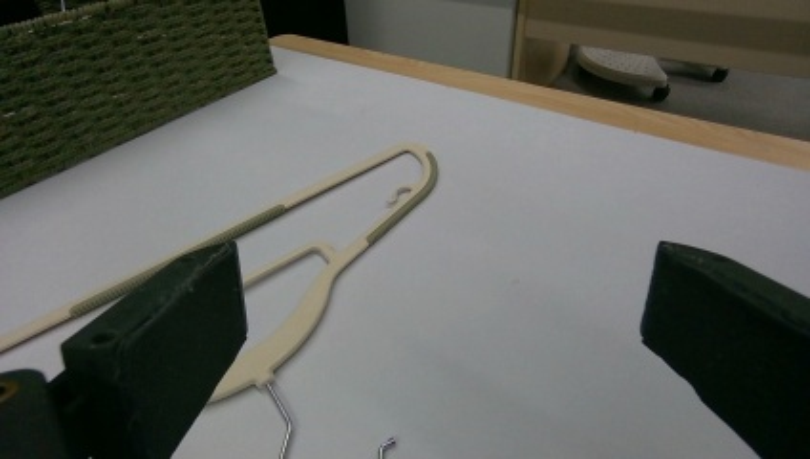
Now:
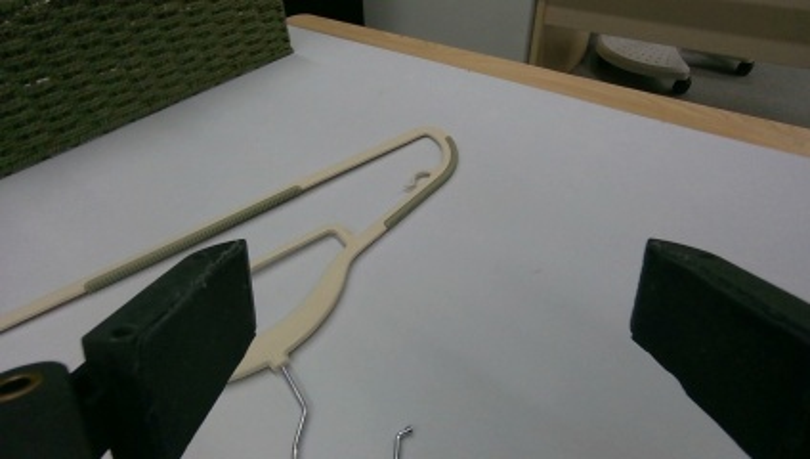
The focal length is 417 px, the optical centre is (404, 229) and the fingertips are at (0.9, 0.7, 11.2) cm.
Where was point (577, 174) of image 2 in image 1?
[555, 186]
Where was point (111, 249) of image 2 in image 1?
[97, 273]
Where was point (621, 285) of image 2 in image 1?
[618, 292]
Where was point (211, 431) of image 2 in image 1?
[194, 450]
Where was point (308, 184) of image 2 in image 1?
[291, 203]
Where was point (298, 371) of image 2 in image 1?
[283, 388]
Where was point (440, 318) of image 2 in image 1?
[424, 330]
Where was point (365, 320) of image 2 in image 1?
[349, 335]
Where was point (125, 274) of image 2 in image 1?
[110, 297]
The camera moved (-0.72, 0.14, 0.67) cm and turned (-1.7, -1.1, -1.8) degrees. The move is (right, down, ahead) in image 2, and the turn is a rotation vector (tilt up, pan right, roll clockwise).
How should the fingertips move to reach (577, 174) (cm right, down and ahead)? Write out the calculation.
Match in image 1: (555, 186)
Lens distortion: small, but the parallax is too slight for a reliable depth
Depth by eye ~ 31.4 cm
Right of the camera ~ 13.2 cm
Down from the camera ~ -4.1 cm
Offset = (right, down, depth) - fingertips = (13.2, -4.1, 31.4) - (0.9, 0.7, 11.2) = (12.3, -4.8, 20.2) cm
Between the fingers? no
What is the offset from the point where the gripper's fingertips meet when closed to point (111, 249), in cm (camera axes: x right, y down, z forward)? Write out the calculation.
Match in image 1: (97, 273)
Lens distortion: small
Corrected for the turn = (97, 273) rotated by (1.7, 1.1, 1.8) degrees = (109, 251)
Shift in x = 109 - 111 = -2 px, too small to triangulate
Depth by eye ~ 28.2 cm
Right of the camera ~ -20.0 cm
Down from the camera ~ 1.4 cm
Offset = (right, down, depth) - fingertips = (-20.0, 1.4, 28.2) - (0.9, 0.7, 11.2) = (-20.9, 0.7, 17.0) cm
Between the fingers? no
